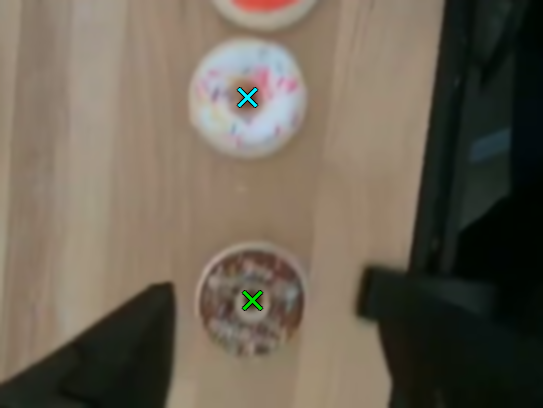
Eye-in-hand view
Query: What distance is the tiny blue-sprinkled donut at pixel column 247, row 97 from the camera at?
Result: approximately 20.6 centimeters
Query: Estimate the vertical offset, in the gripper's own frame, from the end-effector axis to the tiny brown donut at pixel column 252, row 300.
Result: 5.9 centimeters down
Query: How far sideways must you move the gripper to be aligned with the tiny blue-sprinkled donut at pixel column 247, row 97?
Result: 0.2 centimeters left
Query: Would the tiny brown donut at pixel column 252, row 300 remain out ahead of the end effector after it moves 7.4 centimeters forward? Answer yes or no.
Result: yes
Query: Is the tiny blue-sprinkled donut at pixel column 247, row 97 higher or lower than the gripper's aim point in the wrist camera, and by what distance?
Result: 2.8 centimeters up
